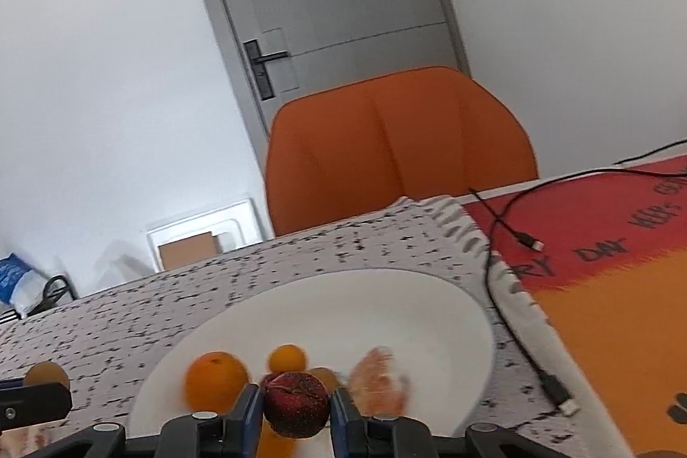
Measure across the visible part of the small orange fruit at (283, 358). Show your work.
Actual span ≈ 2.4 cm
Opposite edges: (268, 360), (306, 357)
Span in the image = √((306 - 268)² + (360 - 357)²) = 38 px
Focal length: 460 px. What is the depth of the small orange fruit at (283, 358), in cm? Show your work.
Distance = focal length × actual span / span in the image = 460 × 2.4 / 38 = 29.1 cm
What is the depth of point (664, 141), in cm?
60.7
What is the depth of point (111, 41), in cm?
148.8
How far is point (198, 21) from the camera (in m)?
1.46
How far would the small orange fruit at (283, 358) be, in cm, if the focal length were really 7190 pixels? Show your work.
Distance = focal length × actual span / span in the image = 7190 × 2.4 / 38 = 454.1 cm
